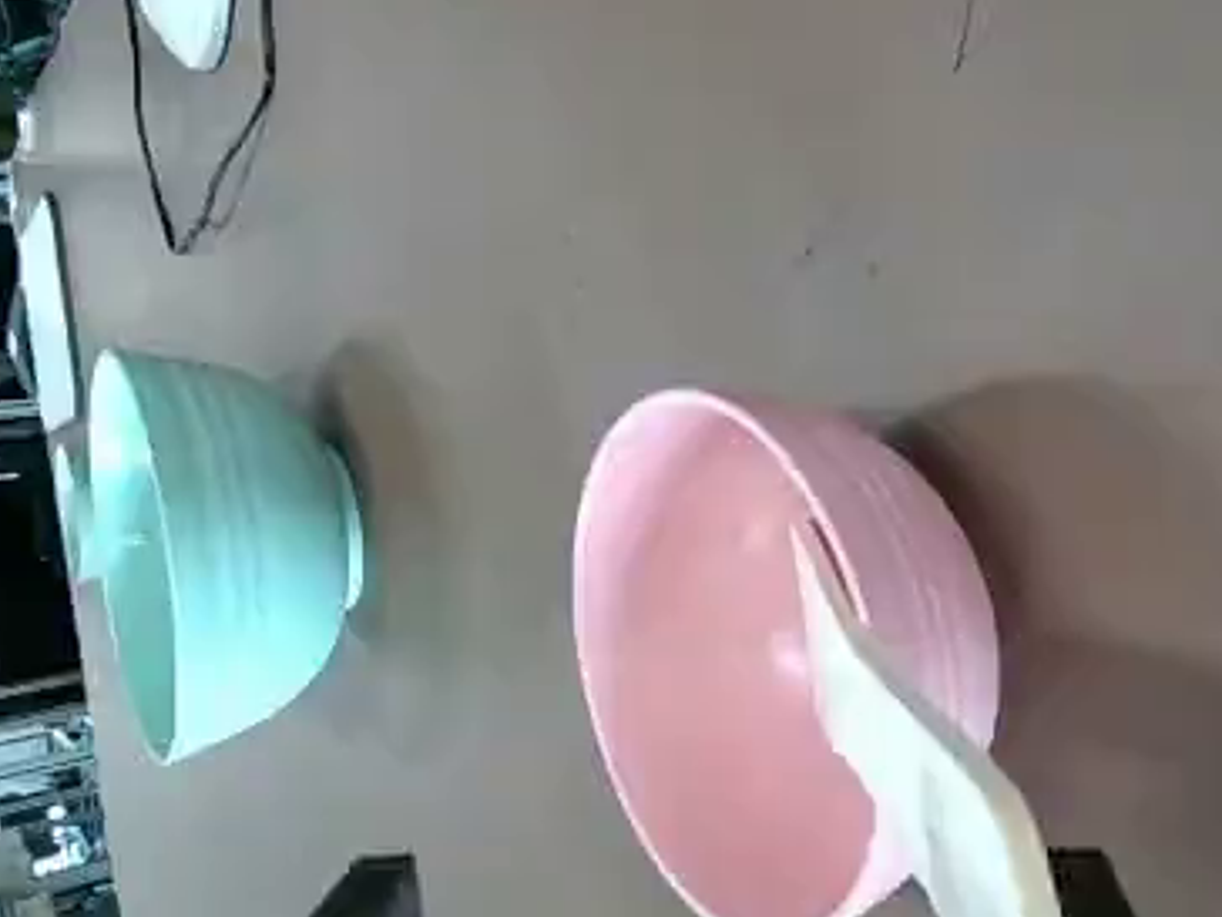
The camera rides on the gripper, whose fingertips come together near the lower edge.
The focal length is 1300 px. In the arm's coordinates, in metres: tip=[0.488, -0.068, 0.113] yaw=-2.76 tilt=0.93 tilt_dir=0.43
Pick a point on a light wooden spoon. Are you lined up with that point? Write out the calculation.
Light wooden spoon: pixel (924, 787)
Going straight down, the gripper lands at: (926, 809)
Gap right in the image ~ 0.006 m
Gap up in the image ~ 0.007 m
Image right, in the arm's axes = (cos(yaw), sin(yaw)) = (cos(-2.76), sin(-2.76)) = (-0.928, -0.372)
Image up, in the arm's axes = (-sin(yaw), cos(yaw)) = (0.372, -0.928)
Move = gap right * image right + gap up * image up = 0.006 * (-0.928, -0.372) + 0.007 * (0.372, -0.928) = (-0.003, -0.009) m
Goal = tip + move = (0.488, -0.068) + (-0.003, -0.009) = (0.485, -0.077) m
Length of the move = sqrt((-0.003)**2 + (-0.009)**2) = 0.009 m
Lined up (within 0.02 m)? 0.009 < 0.02, so yes
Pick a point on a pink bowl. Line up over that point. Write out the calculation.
Pink bowl: pixel (743, 670)
Going straight down, the gripper lands at: (926, 809)
Gap right in the image ~ -0.141 m
Gap up in the image ~ -0.034 m, after correcting for the viewing angle (in raw pixels, the point is above the landing spot)
Image right, in the arm's axes = (cos(yaw), sin(yaw)) = (cos(-2.76), sin(-2.76)) = (-0.928, -0.372)
Image up, in the arm's axes = (-sin(yaw), cos(yaw)) = (0.372, -0.928)
Move = gap right * image right + gap up * image up = -0.141 * (-0.928, -0.372) + (-0.034) * (0.372, -0.928) = (0.118, 0.084) m
Goal = tip + move = (0.488, -0.068) + (0.118, 0.084) = (0.606, 0.016) m
Length of the move = sqrt(0.118**2 + 0.084**2) = 0.145 m
Lined up before the move (within 0.02 m)? 0.145 >= 0.02, so no
